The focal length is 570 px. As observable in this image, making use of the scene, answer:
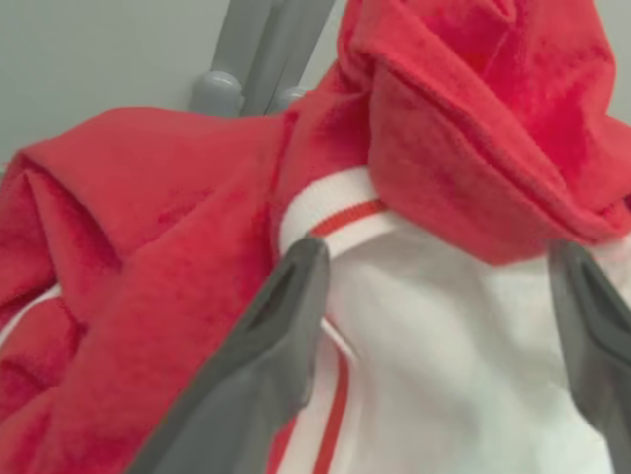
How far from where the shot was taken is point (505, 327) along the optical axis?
0.11 metres

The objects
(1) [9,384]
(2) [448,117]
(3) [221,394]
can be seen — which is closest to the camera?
(3) [221,394]

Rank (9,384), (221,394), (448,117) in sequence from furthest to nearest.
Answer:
(9,384)
(448,117)
(221,394)

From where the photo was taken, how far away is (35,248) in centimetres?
17.3

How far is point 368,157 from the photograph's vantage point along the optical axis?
117 mm

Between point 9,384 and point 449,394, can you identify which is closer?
point 449,394

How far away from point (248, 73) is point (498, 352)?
443 mm

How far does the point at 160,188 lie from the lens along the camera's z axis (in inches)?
5.99

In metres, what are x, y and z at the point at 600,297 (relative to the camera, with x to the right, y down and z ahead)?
(0.045, 0.010, 0.085)

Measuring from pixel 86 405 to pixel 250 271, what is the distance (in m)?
0.04

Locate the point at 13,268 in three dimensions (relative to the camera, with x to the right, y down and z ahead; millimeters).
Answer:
(-82, 8, 172)

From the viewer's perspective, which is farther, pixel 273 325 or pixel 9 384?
pixel 9 384

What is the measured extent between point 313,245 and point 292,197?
1.5 cm

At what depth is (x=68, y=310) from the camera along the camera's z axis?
147 mm

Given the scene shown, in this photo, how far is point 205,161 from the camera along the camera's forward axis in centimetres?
15.8

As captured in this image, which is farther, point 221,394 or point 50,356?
point 50,356

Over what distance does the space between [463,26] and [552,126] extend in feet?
0.09

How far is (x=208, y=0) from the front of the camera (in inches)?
17.98

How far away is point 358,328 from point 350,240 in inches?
0.72

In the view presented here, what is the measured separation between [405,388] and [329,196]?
0.04 metres

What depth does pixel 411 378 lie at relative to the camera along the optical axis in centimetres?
11.5

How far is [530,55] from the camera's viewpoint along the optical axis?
10.8 cm

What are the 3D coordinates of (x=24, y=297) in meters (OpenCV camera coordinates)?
(-0.078, 0.016, 0.170)
